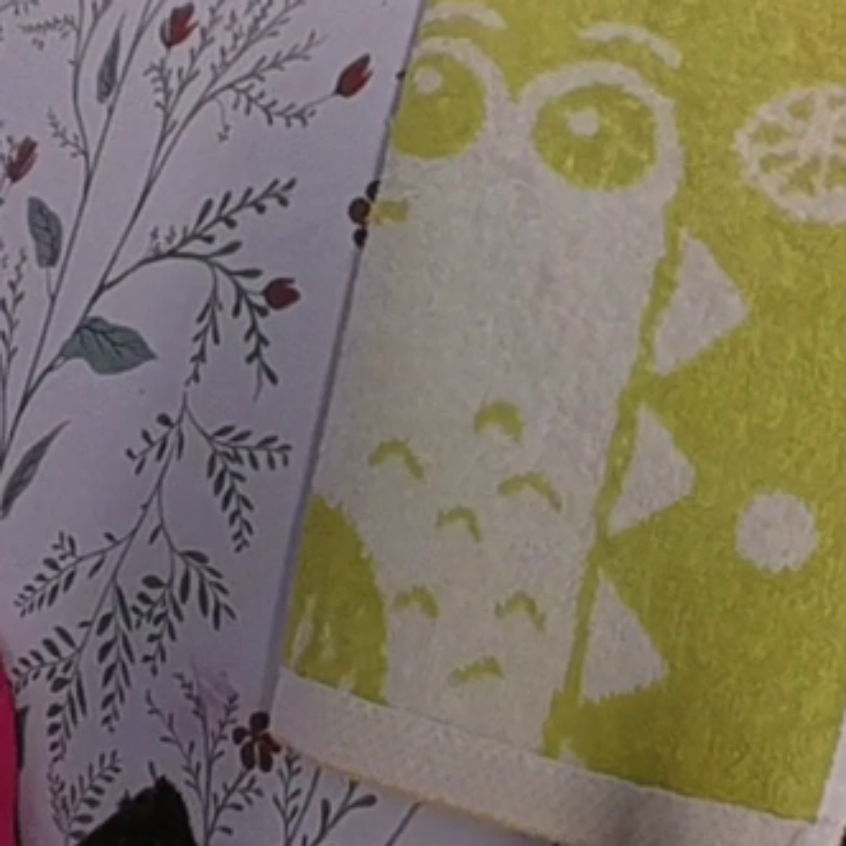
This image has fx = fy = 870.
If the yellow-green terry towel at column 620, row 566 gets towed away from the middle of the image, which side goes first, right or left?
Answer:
Right.
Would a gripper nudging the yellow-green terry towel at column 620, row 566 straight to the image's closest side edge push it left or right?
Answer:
Right.
